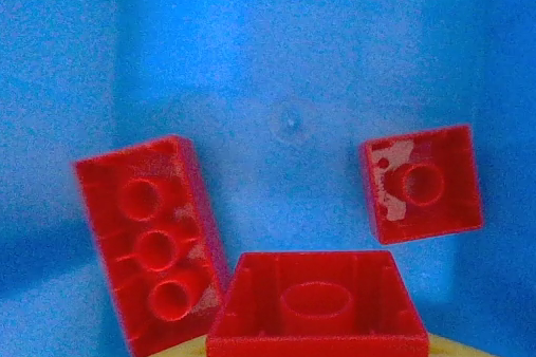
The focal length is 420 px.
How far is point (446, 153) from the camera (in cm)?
13.4
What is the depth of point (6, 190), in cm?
9.6
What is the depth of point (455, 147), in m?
0.13
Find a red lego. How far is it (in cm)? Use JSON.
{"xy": [318, 353], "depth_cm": 5.8}
